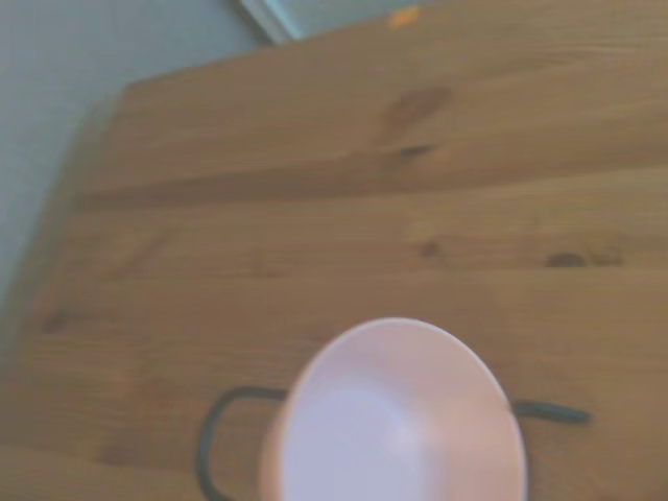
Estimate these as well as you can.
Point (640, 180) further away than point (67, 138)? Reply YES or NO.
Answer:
NO
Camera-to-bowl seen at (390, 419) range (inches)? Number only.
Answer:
12.2
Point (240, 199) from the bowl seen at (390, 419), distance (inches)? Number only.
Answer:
9.6
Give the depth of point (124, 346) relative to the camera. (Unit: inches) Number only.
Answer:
19.3
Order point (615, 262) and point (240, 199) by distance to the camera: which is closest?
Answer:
point (615, 262)
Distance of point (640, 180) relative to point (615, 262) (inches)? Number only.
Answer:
1.9
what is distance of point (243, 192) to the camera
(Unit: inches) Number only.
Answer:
19.7
